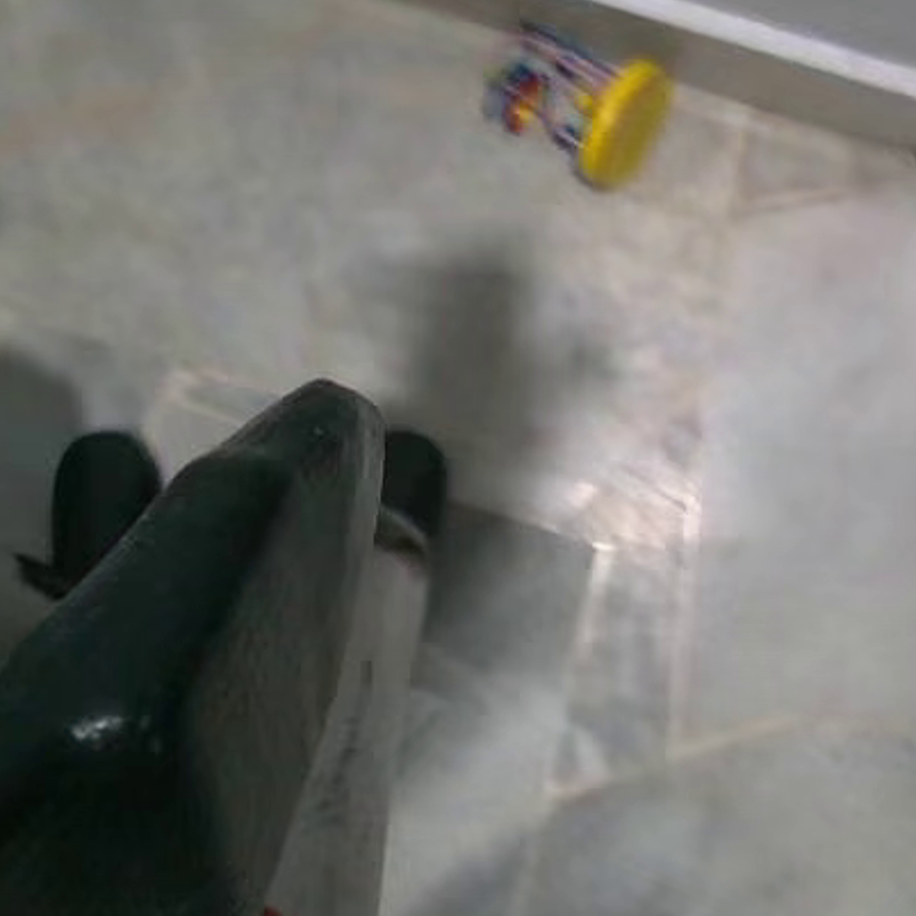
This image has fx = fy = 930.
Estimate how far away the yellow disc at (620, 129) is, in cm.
58.6
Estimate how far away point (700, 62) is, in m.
0.606
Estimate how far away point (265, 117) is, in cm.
64.5
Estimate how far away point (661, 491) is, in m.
0.634
